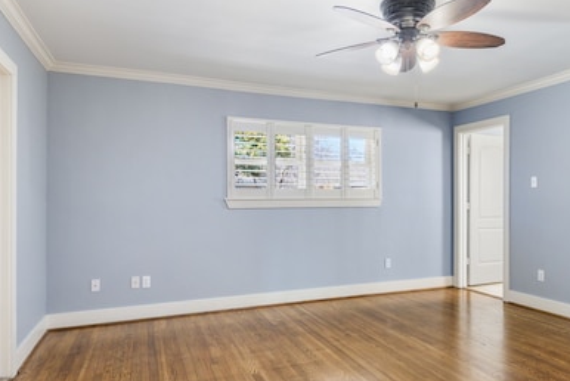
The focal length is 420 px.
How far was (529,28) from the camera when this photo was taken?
3030mm

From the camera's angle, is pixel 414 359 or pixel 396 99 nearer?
pixel 414 359

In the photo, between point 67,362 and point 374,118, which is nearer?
point 67,362

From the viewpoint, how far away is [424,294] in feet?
17.4

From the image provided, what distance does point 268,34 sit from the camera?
11.1 feet

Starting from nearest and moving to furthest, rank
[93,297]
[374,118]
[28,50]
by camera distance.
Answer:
[28,50], [93,297], [374,118]

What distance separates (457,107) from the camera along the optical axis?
5679mm

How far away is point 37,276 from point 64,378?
1.17m

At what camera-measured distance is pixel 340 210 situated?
17.1ft

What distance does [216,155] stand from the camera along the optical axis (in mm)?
4737

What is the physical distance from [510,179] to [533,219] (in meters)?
0.56

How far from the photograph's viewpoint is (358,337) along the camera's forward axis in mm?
3731

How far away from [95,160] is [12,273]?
1.47 meters

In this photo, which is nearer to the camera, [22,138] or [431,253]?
[22,138]

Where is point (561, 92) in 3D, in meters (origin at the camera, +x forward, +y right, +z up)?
(4.16, 2.94, 1.04)

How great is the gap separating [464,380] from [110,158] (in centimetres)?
376

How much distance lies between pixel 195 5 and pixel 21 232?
2160mm

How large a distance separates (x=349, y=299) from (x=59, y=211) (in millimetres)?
3275

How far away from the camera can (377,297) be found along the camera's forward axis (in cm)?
519

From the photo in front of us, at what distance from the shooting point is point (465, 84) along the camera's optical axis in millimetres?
4620

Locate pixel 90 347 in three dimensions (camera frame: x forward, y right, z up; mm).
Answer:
(3719, -1607, -1322)

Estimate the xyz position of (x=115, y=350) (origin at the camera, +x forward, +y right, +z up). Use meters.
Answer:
(3.62, -1.37, -1.32)

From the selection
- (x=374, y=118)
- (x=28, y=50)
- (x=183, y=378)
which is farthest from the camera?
(x=374, y=118)
